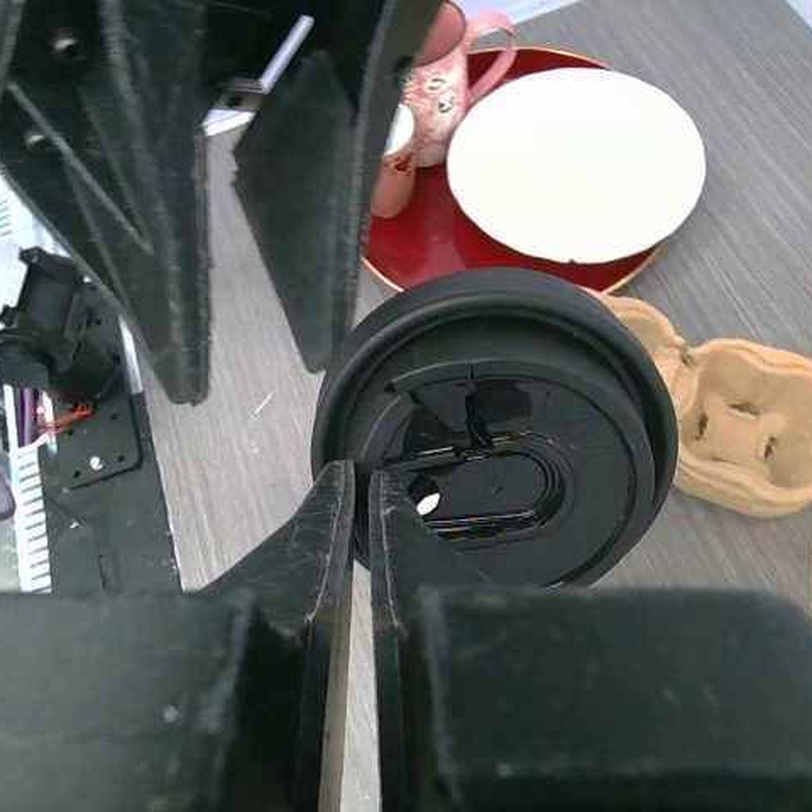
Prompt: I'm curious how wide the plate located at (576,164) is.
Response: Looks like 20.9 cm.

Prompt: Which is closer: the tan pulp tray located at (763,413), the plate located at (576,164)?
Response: I'd say the tan pulp tray.

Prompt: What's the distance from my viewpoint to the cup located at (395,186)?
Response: It's about 57.1 cm away.

